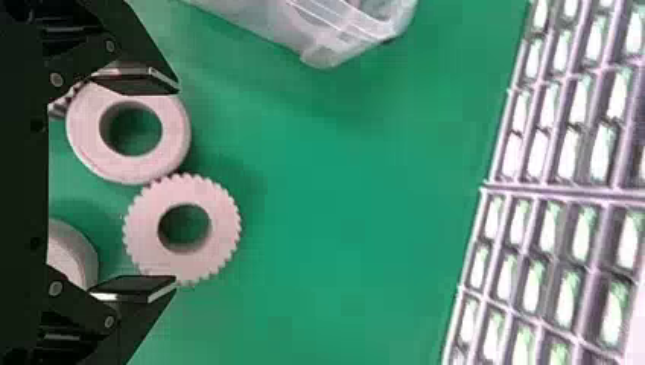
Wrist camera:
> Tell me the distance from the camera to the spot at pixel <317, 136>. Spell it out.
Four hundred fourteen millimetres
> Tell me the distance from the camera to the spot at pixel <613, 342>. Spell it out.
Three hundred thirty-four millimetres
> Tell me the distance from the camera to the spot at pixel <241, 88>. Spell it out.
Three hundred seventy-four millimetres
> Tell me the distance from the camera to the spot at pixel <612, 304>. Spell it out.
Three hundred forty-one millimetres
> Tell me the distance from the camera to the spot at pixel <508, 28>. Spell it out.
Five hundred thirty-four millimetres
